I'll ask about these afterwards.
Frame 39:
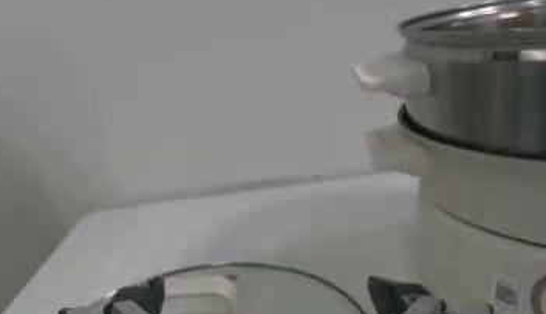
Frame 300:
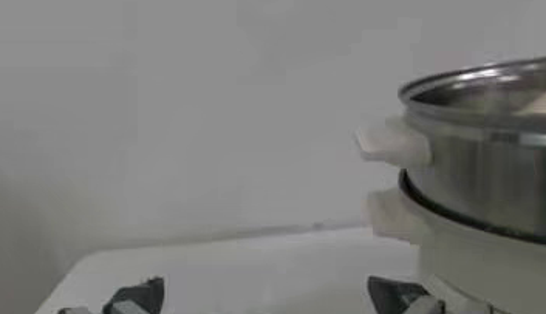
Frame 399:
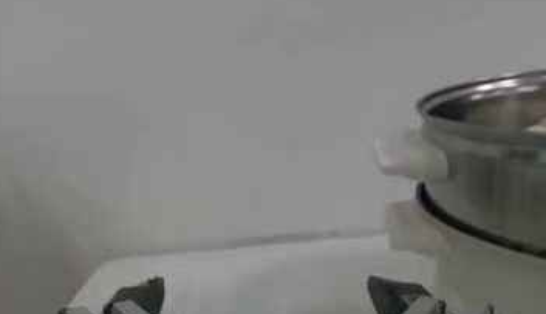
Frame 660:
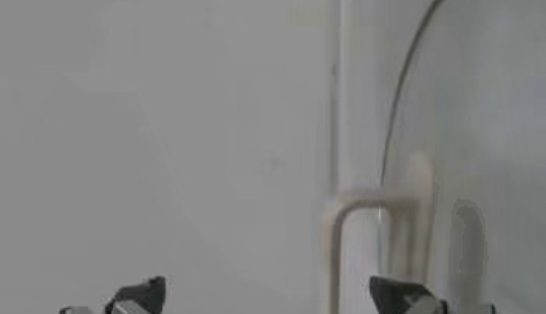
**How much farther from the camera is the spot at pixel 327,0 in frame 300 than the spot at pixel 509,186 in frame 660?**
42.8 cm

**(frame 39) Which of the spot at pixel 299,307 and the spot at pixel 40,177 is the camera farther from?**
the spot at pixel 40,177

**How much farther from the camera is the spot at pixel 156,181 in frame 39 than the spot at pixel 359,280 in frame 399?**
13.5 cm

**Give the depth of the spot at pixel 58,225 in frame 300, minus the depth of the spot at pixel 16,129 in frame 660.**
15.4 cm

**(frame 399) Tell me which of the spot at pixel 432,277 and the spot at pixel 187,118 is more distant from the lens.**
the spot at pixel 187,118

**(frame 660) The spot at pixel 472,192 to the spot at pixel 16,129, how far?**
51.9 cm

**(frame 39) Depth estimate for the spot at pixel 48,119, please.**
71.0 cm

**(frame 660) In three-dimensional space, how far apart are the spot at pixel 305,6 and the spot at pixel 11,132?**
37.3 cm

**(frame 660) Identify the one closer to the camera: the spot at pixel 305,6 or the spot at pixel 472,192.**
the spot at pixel 472,192

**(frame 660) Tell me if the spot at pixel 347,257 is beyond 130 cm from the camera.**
no

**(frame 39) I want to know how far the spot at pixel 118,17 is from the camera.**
66.7 cm

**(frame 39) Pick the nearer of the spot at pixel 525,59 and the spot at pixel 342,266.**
the spot at pixel 525,59

